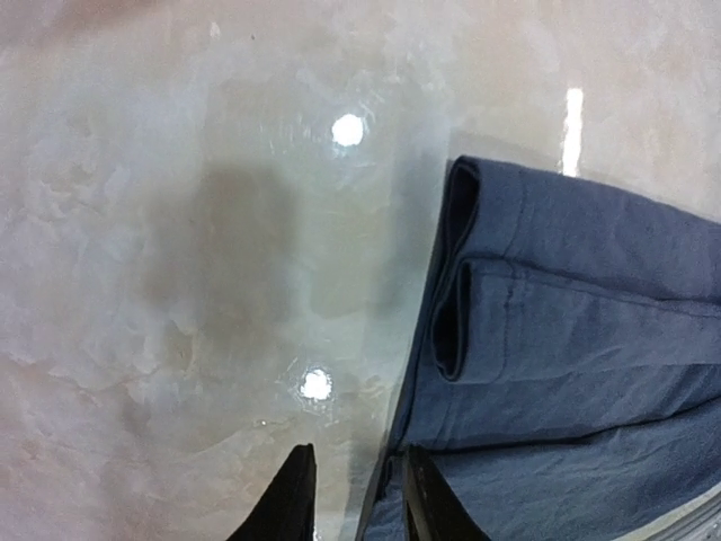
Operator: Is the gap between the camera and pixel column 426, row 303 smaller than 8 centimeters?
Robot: nope
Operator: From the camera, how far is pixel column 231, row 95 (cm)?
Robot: I'd estimate 11.5 centimeters.
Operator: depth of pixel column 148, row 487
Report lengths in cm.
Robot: Depth: 14.2 centimeters.
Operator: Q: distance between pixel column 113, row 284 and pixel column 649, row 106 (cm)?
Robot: Roughly 25.0 centimeters in a straight line.
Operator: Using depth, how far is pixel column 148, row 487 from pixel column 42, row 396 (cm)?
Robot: Roughly 6.6 centimeters in a straight line.
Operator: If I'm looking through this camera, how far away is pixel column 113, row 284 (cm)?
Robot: Approximately 12.2 centimeters.
